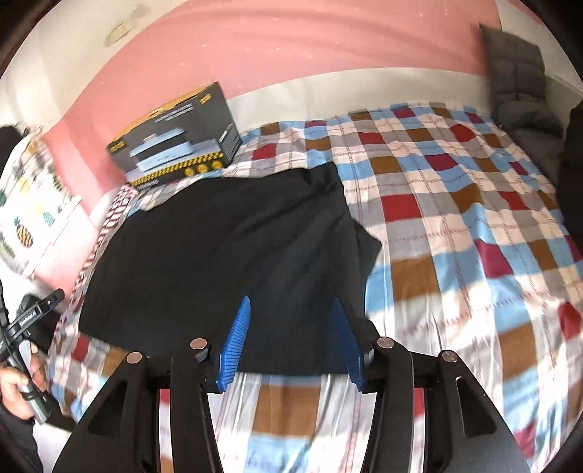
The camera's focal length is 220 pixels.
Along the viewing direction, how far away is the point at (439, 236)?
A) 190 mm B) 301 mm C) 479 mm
B) 301 mm
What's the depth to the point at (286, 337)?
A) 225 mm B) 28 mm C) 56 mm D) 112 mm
A) 225 mm
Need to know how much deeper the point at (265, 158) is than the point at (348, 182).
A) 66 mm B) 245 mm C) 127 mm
C) 127 mm
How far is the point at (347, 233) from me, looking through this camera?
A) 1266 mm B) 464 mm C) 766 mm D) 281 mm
D) 281 mm
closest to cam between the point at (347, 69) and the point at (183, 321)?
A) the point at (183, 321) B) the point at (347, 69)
A) the point at (183, 321)
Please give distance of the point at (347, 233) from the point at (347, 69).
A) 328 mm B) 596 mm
B) 596 mm
